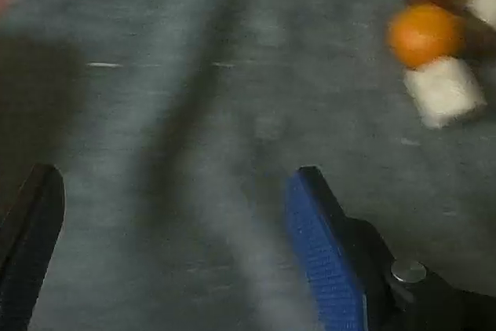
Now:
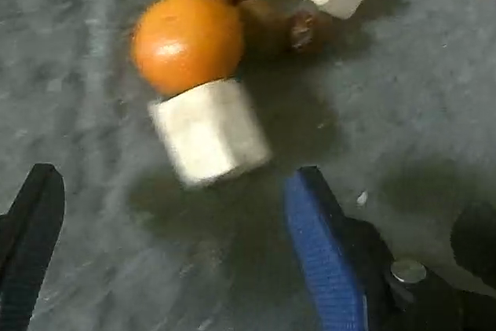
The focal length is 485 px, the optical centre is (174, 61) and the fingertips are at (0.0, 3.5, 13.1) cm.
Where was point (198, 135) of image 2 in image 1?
[443, 90]
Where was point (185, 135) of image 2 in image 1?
[432, 91]
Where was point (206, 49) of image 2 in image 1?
[442, 39]
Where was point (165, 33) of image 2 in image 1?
[412, 28]
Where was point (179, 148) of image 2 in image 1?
[425, 101]
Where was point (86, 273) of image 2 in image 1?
[376, 177]
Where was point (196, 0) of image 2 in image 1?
[432, 9]
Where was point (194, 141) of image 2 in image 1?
[439, 95]
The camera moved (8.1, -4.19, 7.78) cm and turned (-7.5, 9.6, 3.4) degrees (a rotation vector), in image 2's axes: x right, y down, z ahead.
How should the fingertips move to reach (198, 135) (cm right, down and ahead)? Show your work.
Match in image 1: (443, 90)
Lens distortion: too large to triangulate
Depth by eye ≈ 13.3 cm
Right of the camera = (x - centre x) · depth / focal length = (198 - 174) · 13.3 / 485 = 0.7 cm
Down from the camera = (y - centre y) · depth / focal length = (135 - 61) · 13.3 / 485 = 2.0 cm
From the fingertips = (right, down, depth) - fingertips = (0.7, 2.0, 13.3) - (0.0, 3.5, 13.1) = (0.7, -1.5, 0.2) cm
Between the fingers? maybe
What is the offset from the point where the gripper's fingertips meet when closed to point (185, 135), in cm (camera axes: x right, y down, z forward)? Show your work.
Match in image 1: (432, 91)
Lens distortion: too large to triangulate
Depth by eye ≈ 13.5 cm
Right of the camera = (x - centre x) · depth / focal length = (185 - 174) · 13.5 / 485 = 0.3 cm
Down from the camera = (y - centre y) · depth / focal length = (135 - 61) · 13.5 / 485 = 2.1 cm
From the fingertips = (right, down, depth) - fingertips = (0.3, 2.1, 13.5) - (0.0, 3.5, 13.1) = (0.3, -1.4, 0.4) cm
Between the fingers? maybe
